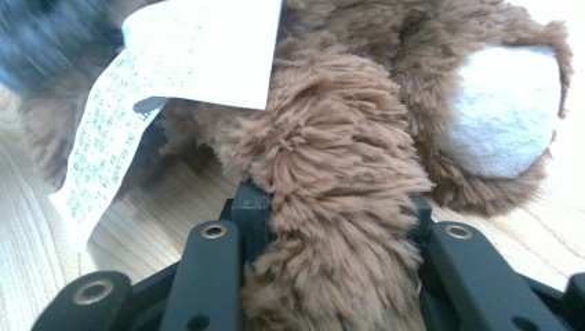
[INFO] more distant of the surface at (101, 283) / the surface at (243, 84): the surface at (243, 84)
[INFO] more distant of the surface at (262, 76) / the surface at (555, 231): the surface at (555, 231)
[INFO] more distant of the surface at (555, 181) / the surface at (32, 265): the surface at (32, 265)
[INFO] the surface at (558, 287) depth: 9 cm
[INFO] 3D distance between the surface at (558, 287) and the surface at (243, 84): 11 cm
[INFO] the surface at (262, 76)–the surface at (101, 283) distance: 6 cm
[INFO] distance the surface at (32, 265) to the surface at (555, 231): 23 cm
